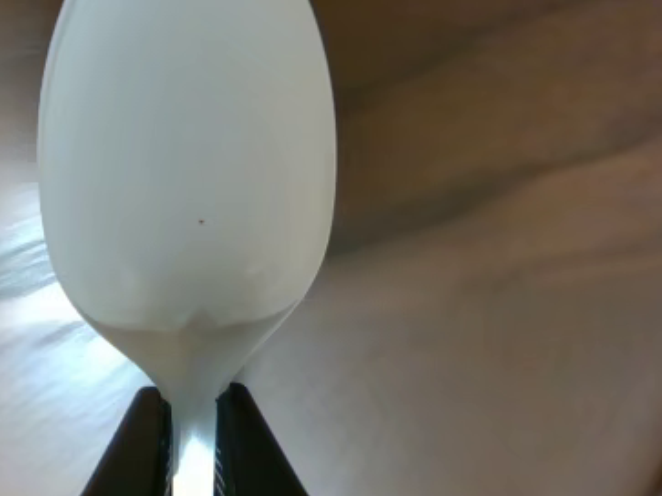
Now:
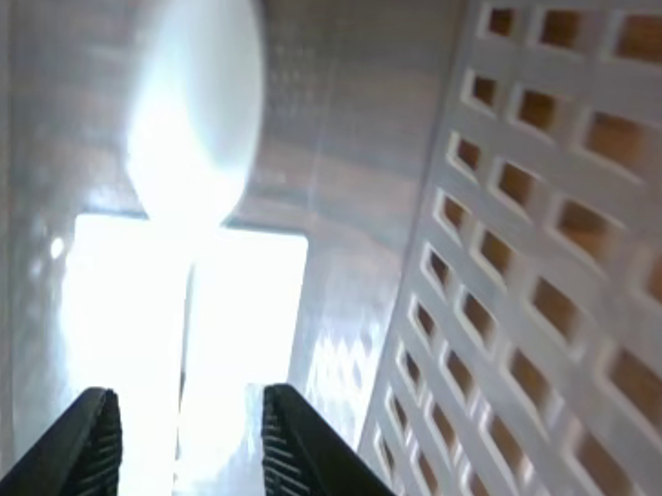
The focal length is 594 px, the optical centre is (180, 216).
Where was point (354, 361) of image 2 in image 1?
out of view
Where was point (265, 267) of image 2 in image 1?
out of view
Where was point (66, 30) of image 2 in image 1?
out of view
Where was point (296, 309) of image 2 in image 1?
out of view
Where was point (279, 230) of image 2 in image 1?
out of view
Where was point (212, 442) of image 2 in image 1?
out of view
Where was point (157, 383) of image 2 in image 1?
out of view
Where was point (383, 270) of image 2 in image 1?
out of view
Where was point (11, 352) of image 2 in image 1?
out of view
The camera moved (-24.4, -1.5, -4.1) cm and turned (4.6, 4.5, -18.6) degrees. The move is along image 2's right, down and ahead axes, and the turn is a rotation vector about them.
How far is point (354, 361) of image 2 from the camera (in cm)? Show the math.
Match in image 1: out of view, so can't triangulate
Depth by eye: about 16.3 cm
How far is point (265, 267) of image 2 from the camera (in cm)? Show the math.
Match in image 1: out of view, so can't triangulate
Depth by eye: about 15.5 cm
